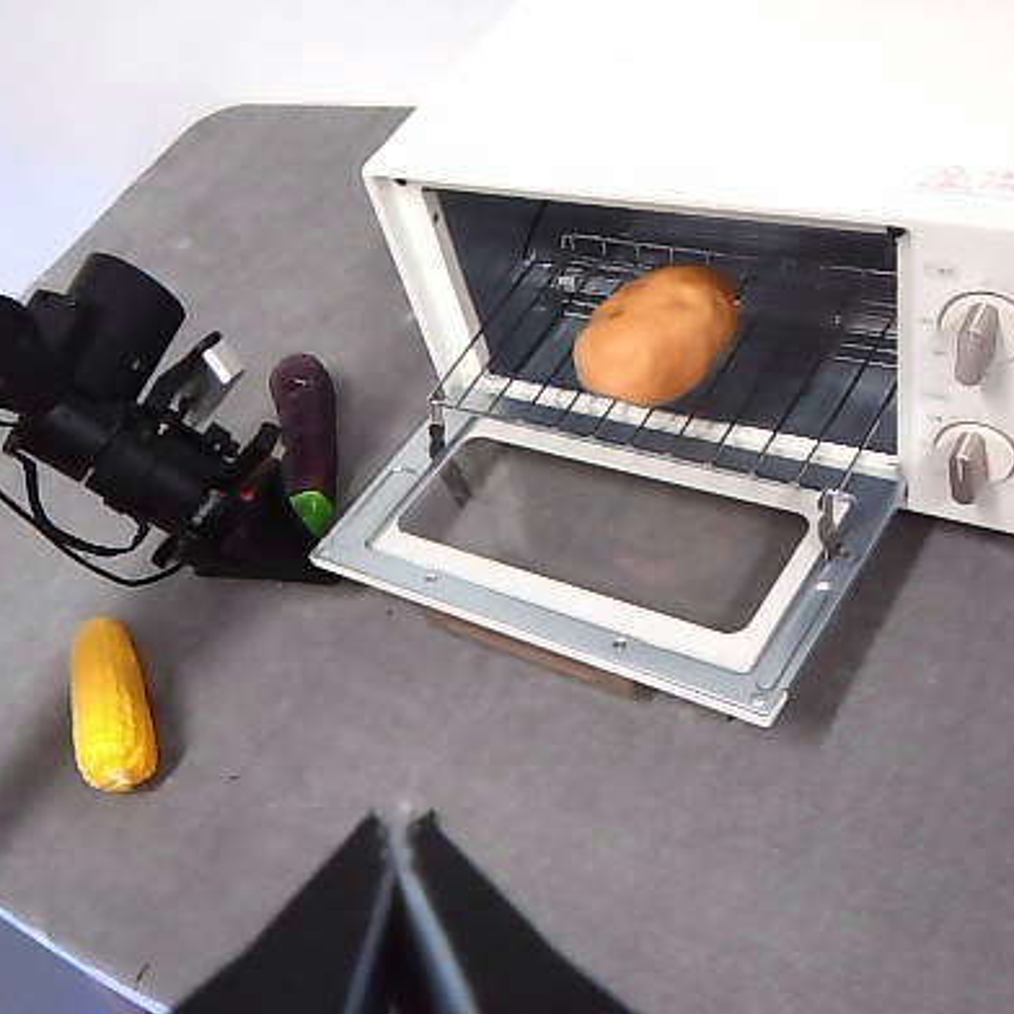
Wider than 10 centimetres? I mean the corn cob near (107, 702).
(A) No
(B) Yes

A

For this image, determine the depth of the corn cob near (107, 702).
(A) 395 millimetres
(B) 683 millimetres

B

